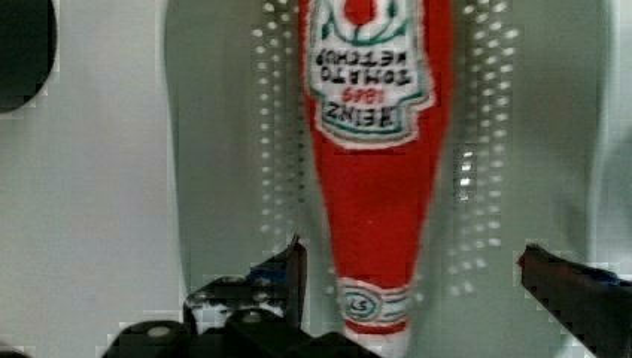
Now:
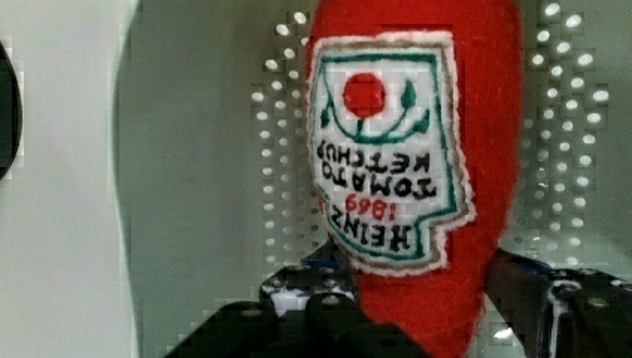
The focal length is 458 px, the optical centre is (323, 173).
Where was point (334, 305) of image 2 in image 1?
on the gripper
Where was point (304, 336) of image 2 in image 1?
on the gripper
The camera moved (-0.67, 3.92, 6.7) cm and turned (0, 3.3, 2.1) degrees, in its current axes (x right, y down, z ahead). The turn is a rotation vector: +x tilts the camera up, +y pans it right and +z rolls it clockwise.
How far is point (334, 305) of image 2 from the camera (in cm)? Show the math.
Same point in image 1: it moves with the camera, so can't triangulate
Estimated depth ≈ 10.8 cm
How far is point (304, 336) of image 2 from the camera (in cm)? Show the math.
Same point in image 1: it moves with the camera, so can't triangulate
Estimated depth ≈ 10.4 cm
